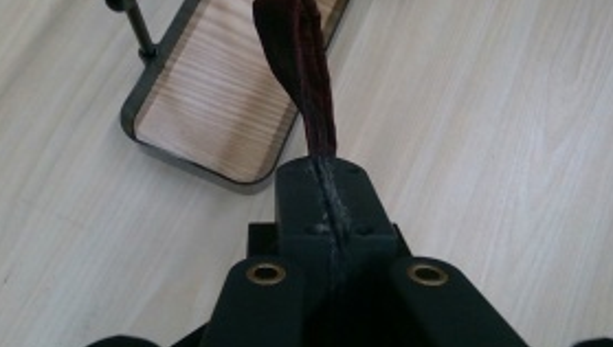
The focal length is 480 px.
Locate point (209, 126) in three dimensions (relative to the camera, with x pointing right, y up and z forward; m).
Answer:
(-0.062, 0.030, 0.299)

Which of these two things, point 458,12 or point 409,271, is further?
point 458,12

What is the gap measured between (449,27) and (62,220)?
289 mm

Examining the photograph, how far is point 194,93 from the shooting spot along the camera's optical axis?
304mm

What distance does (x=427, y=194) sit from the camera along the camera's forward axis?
0.308 metres

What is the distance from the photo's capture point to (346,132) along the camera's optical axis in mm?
315

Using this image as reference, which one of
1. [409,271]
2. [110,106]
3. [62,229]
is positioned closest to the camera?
[409,271]

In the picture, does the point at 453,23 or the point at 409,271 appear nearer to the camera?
the point at 409,271

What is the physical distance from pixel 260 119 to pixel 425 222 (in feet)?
0.401

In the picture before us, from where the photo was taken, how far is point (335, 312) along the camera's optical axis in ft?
0.275

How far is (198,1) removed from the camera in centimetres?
32.0

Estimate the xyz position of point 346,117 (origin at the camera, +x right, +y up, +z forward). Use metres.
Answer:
(0.025, 0.037, 0.317)

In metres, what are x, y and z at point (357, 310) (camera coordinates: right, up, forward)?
(0.009, -0.024, 0.084)

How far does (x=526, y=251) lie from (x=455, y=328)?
0.268 m

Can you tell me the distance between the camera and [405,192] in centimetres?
30.8

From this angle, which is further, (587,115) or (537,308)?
(587,115)

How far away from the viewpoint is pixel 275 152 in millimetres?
299

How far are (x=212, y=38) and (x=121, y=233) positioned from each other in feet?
0.460

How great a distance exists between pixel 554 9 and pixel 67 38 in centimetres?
34.6

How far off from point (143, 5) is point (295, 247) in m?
0.302

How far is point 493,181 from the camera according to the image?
0.314 meters

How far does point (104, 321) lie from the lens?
10.75 inches

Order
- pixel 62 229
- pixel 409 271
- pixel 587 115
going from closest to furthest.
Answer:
pixel 409 271, pixel 62 229, pixel 587 115
